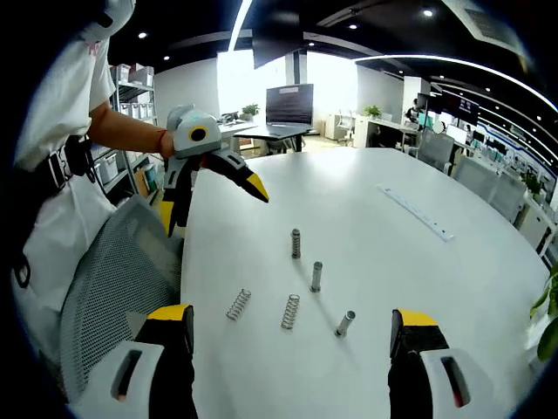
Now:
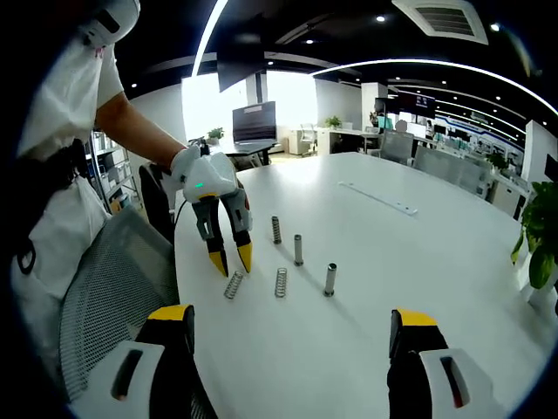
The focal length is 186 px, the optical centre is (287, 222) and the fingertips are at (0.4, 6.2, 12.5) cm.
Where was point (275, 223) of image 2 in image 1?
[295, 237]
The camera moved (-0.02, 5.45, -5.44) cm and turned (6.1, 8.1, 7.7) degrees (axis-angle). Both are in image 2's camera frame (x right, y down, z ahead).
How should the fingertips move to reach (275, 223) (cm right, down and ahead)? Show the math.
In image 1: (295, 237)
Lens distortion: small
Without the rotation = (295, 237) rotated by (-6.1, -8.1, -7.7) degrees = (272, 258)
Disparity in y = 258 - 223 = 35 px
Pixels from centre = 258 - 222 = 36 px
Depth = (focal length * move down - pixels from centre * move ahead) / disparity = (186 * 5.45 - 36 * (-5.44)) / 35 = (1013.7 - (-195.84)) / 35 = 1209.54 / 35 = 34.6 cm
Right of the camera = (x - centre x) * depth / focal length = (275 - 287) * 34.6 / 186 = -2.2 cm
Down from the camera = (y - centre y) * depth / focal length = (223 - 222) * 34.6 / 186 = 0.2 cm
Offset = (right, down, depth) - fingertips = (-2.2, 0.2, 34.6) - (0.4, 6.2, 12.5) = (-2.6, -6.0, 22.1) cm
Between the fingers? no
